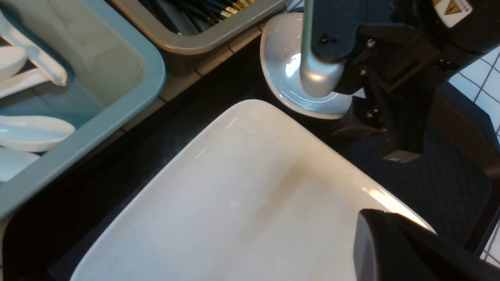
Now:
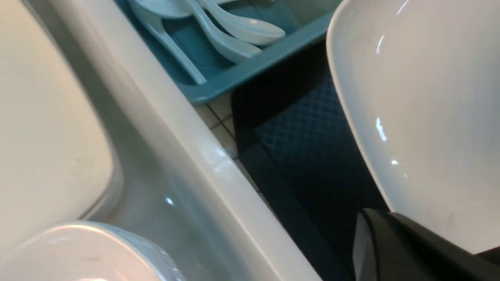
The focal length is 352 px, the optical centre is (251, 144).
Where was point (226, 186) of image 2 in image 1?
out of view
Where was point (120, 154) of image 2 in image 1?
out of view
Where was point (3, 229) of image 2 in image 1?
out of view
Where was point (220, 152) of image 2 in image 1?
out of view
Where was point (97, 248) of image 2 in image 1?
out of view
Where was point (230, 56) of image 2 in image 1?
out of view
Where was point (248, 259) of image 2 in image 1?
out of view
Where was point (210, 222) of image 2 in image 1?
out of view
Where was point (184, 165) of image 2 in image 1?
out of view
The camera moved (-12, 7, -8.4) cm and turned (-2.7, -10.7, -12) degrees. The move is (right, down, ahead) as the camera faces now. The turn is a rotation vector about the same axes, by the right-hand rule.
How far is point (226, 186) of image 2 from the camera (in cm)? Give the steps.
Same point in image 1: out of view, so can't triangulate
Depth by eye ~ 20.1 cm
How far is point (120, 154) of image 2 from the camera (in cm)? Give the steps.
Same point in image 1: out of view, so can't triangulate
Depth by eye ~ 33.5 cm
